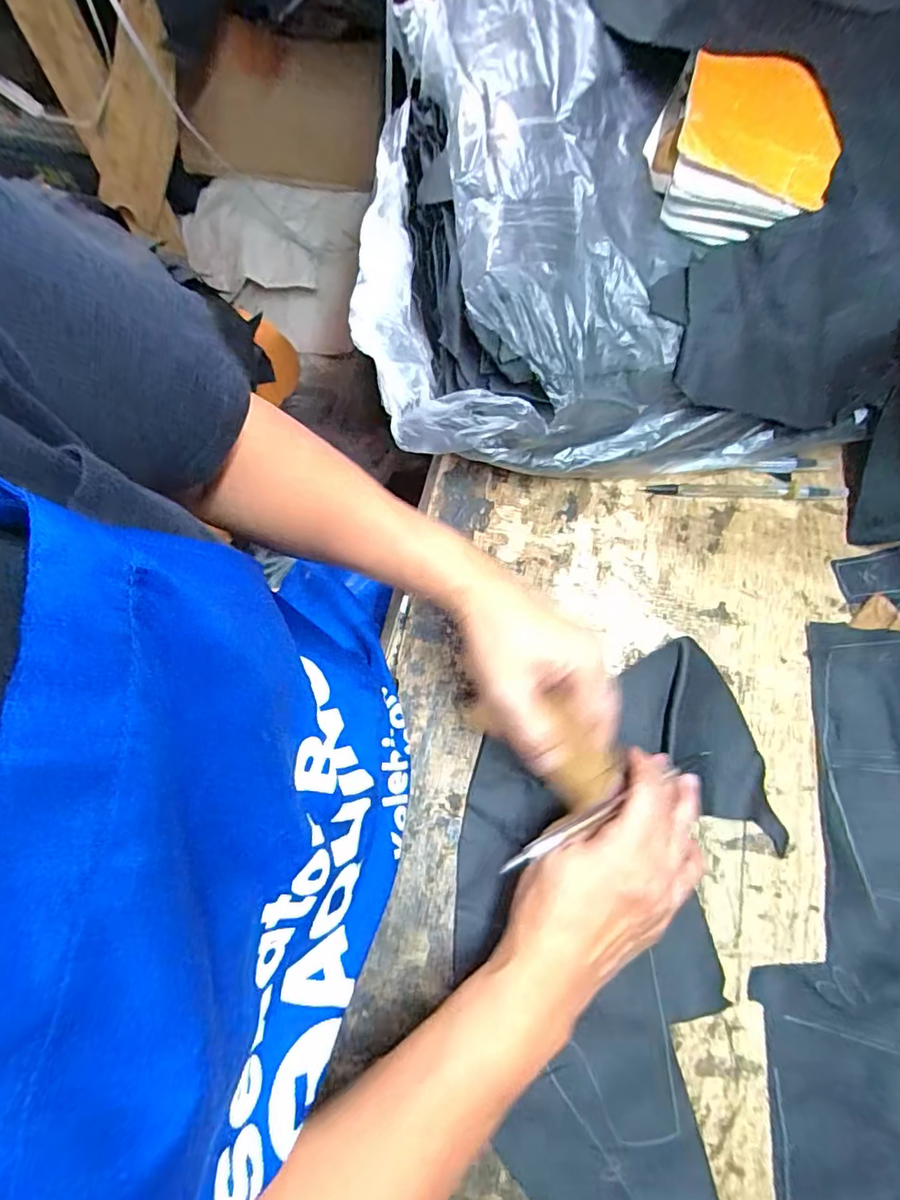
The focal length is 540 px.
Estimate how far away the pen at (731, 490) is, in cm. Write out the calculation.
Opposite edges: (643, 489), (844, 493)
True size across the line of sight ≈ 15.5 cm
Apparent size = √((844 − 643)² + (493 − 489)²) = 201 px
Distance from the camera = focal length × true size ÷ apparent size = 540 × 15.5 ÷ 201 = 41.6 cm
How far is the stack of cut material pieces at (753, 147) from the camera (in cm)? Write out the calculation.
Opposite edges: (643, 150), (841, 150)
True size across the line of sight ≈ 12.6 cm
Apparent size = 841 − 643 = 198 px
Distance from the camera = focal length × true size ÷ apparent size = 540 × 12.6 ÷ 198 = 34.4 cm
